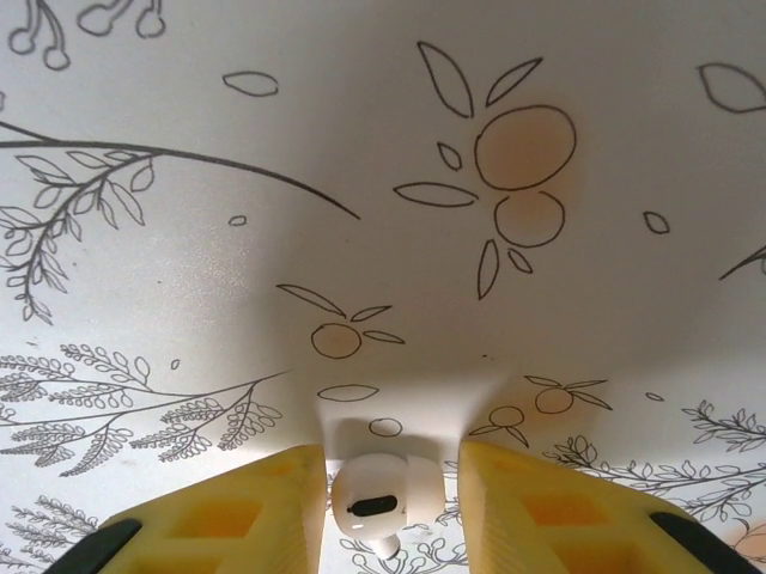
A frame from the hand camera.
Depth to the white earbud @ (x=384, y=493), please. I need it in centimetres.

8.7 centimetres.

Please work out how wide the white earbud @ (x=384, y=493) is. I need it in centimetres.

2.1 centimetres.

